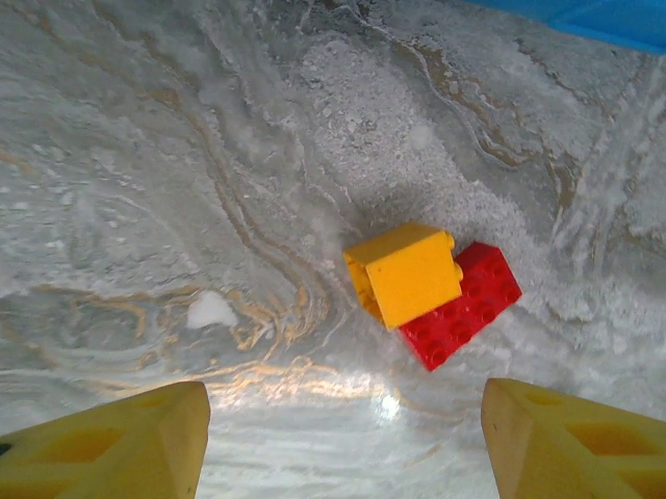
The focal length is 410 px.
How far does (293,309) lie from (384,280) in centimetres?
4.9

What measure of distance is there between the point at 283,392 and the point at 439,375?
8.7cm

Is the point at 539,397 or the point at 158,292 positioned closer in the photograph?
the point at 539,397

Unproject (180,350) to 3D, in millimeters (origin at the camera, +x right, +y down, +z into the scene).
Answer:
(-70, 45, 181)

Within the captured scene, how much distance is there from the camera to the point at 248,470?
20.2 centimetres

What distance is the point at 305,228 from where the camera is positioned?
0.615ft

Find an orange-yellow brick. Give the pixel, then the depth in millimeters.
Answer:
[406,272], 171 millimeters

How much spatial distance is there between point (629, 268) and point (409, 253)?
0.175m

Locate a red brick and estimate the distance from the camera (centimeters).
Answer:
(470, 307), 19.9 centimeters

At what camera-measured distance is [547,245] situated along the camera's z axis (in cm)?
23.1

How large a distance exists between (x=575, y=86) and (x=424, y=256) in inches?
5.36

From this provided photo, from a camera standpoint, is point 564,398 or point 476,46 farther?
point 476,46

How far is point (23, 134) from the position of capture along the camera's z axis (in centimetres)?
14.9

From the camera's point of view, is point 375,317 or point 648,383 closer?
point 375,317

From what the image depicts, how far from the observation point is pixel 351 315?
20.3 centimetres

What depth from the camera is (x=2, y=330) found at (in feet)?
0.520

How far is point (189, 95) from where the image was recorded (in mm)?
163

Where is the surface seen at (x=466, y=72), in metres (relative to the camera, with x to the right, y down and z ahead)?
(0.062, -0.086, 0.197)

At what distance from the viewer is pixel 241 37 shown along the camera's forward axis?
0.165 m
